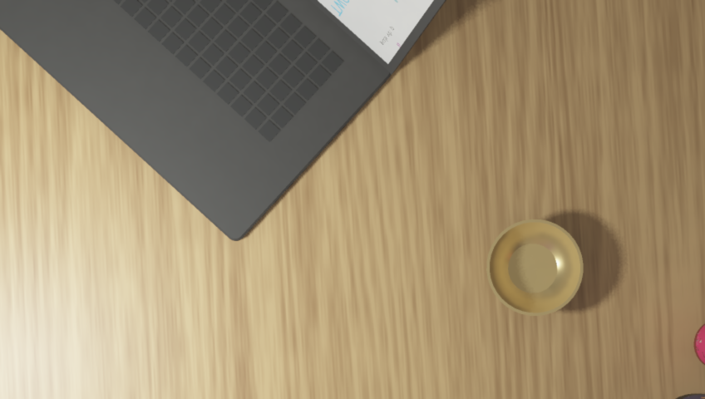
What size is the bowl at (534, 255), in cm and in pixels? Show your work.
Physical size ≈ 9.6 cm
Opposite edges: (534, 219), (534, 315)
Size in the image = 315 - 219 = 96 px
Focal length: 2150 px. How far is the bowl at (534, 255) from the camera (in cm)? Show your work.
Depth = focal length · physical size / size in the image = 2150 · 9.6 / 96 = 215.0 cm
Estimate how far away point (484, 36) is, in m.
2.191
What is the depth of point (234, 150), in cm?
217.3
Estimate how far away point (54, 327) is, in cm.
217.4
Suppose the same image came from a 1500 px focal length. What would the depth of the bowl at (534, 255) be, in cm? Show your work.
Depth = focal length · physical size / size in the image = 1500 · 9.6 / 96 = 150.0 cm
